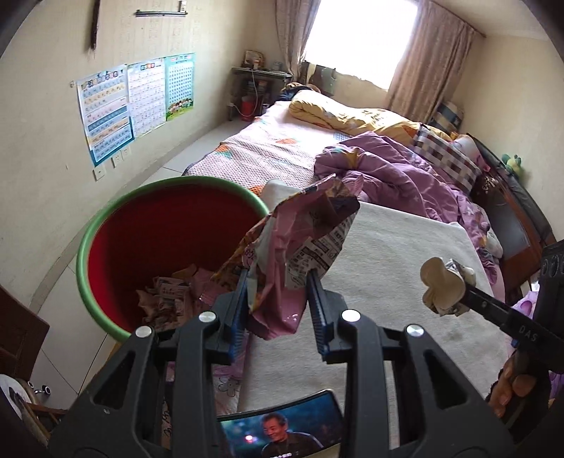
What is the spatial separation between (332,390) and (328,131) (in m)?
1.690

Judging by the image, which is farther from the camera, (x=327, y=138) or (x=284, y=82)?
(x=284, y=82)

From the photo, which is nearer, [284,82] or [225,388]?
[225,388]

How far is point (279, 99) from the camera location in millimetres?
2111

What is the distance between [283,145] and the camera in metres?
1.274

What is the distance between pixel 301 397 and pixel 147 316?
0.250 meters

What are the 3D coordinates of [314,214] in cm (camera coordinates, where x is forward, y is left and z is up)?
(10.6, -1.7, 0.3)

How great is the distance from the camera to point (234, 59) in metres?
2.061

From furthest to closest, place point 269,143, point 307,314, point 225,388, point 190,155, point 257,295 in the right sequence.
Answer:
point 190,155
point 269,143
point 225,388
point 307,314
point 257,295

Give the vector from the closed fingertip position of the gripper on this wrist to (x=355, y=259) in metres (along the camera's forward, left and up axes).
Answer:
(0.192, -0.117, -0.025)

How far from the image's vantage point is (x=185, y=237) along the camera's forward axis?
0.340m

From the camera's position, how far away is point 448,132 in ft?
6.440

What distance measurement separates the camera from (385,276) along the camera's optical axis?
0.307m

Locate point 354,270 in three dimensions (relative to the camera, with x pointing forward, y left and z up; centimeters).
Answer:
(30.6, -11.1, -7.4)

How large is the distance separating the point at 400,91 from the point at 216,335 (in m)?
3.011

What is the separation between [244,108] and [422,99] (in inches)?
91.89

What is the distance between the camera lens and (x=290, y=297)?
96mm

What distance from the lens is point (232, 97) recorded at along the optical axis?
247.8cm

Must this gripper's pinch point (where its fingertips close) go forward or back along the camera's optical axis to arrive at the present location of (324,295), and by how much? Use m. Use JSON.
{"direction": "back", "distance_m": 0.045}

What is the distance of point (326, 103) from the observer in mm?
1722

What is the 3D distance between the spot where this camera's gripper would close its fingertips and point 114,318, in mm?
206

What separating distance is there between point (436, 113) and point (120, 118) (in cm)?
328.3

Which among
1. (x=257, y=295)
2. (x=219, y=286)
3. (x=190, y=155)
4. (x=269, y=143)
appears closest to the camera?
(x=257, y=295)

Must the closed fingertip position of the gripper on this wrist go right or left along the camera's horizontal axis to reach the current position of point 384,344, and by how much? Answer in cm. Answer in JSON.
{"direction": "right", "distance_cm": 3.7}

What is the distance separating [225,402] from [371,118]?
2.096m

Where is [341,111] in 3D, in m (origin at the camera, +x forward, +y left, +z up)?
(1.684, -0.532, 0.960)

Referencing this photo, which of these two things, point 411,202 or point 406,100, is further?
point 406,100
